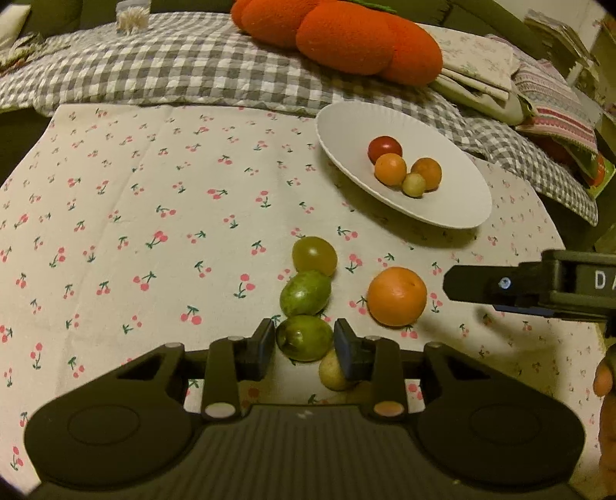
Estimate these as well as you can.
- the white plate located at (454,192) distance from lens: 28.9 cm
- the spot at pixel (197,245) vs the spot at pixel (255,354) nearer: The spot at pixel (255,354)
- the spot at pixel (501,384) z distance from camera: 6.1 cm
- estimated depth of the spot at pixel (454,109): 43.4 cm
